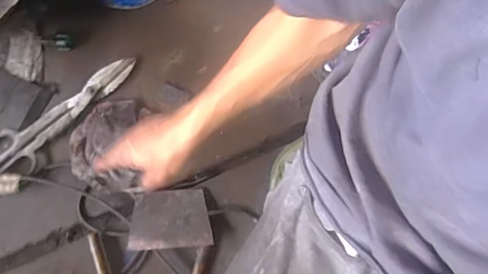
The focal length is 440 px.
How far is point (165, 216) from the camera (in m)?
0.655
